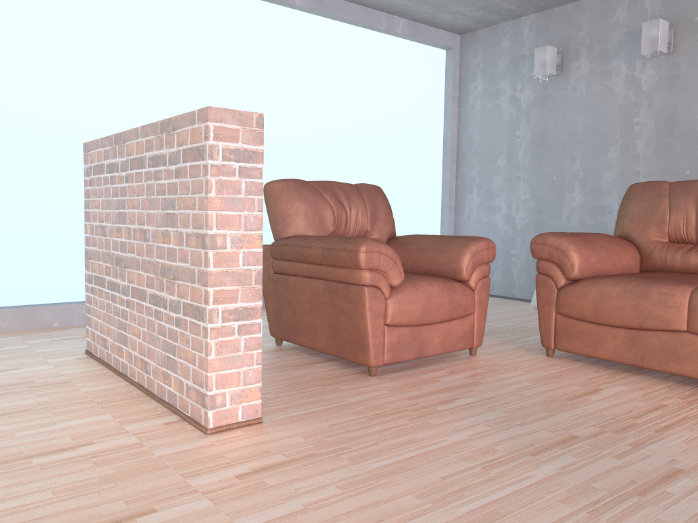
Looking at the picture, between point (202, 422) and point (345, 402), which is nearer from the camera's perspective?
point (202, 422)

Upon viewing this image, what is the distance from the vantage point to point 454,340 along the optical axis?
3.03 m

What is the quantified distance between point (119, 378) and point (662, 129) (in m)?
3.96

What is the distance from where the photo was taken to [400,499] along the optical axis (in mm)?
1546

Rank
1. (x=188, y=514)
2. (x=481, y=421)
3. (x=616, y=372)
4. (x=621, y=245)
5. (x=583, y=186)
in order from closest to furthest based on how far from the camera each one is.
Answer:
(x=188, y=514)
(x=481, y=421)
(x=616, y=372)
(x=621, y=245)
(x=583, y=186)

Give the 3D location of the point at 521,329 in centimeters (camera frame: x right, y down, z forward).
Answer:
(113, 45, 394)

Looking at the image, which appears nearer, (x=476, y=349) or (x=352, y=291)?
(x=352, y=291)

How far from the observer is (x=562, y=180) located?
4.99 meters

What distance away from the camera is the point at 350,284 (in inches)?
107

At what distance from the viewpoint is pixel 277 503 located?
151 cm

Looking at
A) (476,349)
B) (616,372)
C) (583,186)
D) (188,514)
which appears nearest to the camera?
(188,514)

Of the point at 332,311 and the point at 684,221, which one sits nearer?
the point at 332,311

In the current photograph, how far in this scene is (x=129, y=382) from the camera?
100 inches

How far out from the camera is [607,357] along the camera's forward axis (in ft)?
9.52

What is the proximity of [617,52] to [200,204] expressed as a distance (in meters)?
3.91

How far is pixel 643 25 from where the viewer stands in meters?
4.26

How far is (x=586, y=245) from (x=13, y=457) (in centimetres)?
267

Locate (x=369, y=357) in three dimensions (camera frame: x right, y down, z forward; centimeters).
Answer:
(9, 43, 269)

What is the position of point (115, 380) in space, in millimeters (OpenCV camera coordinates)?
(-999, 509, 2587)

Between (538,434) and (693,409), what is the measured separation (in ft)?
2.49

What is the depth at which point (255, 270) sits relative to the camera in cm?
204

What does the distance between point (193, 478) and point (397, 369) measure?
4.53ft

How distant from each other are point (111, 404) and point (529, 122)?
13.8ft
